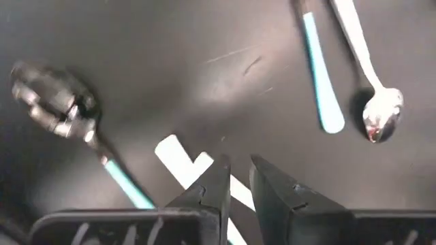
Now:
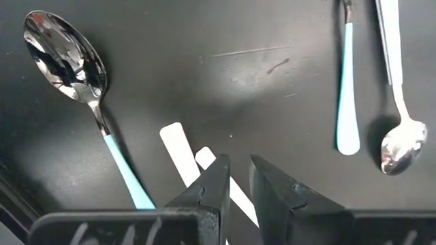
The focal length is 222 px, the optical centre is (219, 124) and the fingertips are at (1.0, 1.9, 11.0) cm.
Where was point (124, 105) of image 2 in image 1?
[118, 129]
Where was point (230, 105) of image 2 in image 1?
[217, 110]
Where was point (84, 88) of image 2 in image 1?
[78, 123]
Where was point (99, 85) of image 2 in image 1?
[92, 116]
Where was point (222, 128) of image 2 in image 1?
[213, 132]
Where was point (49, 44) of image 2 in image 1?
[40, 90]
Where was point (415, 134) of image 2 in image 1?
[391, 100]
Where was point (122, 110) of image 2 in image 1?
[117, 135]
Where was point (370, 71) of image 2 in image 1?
[337, 52]
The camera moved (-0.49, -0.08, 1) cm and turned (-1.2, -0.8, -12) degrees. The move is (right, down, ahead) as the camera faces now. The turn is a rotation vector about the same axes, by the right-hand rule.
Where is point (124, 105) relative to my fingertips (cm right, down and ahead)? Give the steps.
In image 1: (118, 129)
Lens distortion: small
Without the rotation = (118, 129) rotated by (1.2, 0.8, 12) degrees = (123, 104)
Disparity in x = 123 - 124 = -1 px, too small to triangulate
Depth by eye ≈ 14.5 cm
Right of the camera = (x - centre x) × depth / focal length = (124 - 219) × 14.5 / 222 = -6.2 cm
Down from the camera = (y - centre y) × depth / focal length = (105 - 124) × 14.5 / 222 = -1.2 cm
From the fingertips = (right, down, depth) - fingertips = (-6.2, -1.2, 14.5) - (1.0, 1.9, 11.0) = (-7.2, -3.1, 3.5) cm
Between the fingers? no
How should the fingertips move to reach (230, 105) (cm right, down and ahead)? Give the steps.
In image 1: (217, 110)
Lens distortion: small
Without the rotation = (217, 110) rotated by (1.2, 0.8, 12) degrees = (224, 106)
Disparity in x = 224 - 230 = -6 px, too small to triangulate
Depth by eye ≈ 15.3 cm
Right of the camera = (x - centre x) × depth / focal length = (230 - 219) × 15.3 / 222 = 0.8 cm
Down from the camera = (y - centre y) × depth / focal length = (105 - 124) × 15.3 / 222 = -1.3 cm
From the fingertips = (right, down, depth) - fingertips = (0.8, -1.3, 15.3) - (1.0, 1.9, 11.0) = (-0.2, -3.2, 4.3) cm
Between the fingers? no
